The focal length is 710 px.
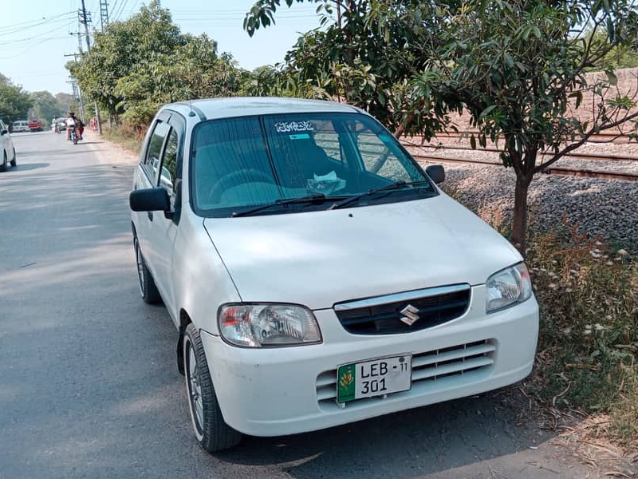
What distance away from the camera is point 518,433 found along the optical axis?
373 centimetres

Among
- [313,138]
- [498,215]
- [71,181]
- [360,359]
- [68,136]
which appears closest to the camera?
[360,359]

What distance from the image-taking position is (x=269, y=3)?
7051 mm

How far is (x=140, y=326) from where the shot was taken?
5719 mm

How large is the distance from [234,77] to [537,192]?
10521mm

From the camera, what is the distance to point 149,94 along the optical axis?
22557 mm

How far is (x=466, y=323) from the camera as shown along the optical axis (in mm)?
3358

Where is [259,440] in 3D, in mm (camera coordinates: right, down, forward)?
(-314, 1065, 3766)

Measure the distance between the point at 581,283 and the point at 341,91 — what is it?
3365 mm

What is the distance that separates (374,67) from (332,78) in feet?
1.43

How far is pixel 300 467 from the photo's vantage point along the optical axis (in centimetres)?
351

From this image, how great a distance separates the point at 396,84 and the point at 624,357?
3935 millimetres

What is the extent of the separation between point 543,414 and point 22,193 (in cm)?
1274

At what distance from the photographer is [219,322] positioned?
326 cm

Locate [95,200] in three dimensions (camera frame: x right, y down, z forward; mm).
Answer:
(-3922, -680, 12633)

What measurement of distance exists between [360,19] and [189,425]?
4570 mm

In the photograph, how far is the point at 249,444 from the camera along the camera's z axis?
3.73 metres

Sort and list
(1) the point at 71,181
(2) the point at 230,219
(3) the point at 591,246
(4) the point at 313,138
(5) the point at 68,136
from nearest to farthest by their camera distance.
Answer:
(2) the point at 230,219, (4) the point at 313,138, (3) the point at 591,246, (1) the point at 71,181, (5) the point at 68,136

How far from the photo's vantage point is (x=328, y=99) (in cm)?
729

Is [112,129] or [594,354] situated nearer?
[594,354]

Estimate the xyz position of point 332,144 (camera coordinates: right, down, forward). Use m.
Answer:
(0.09, -0.63, 4.69)

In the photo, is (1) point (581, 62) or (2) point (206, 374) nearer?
(2) point (206, 374)

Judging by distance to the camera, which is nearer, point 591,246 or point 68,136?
point 591,246
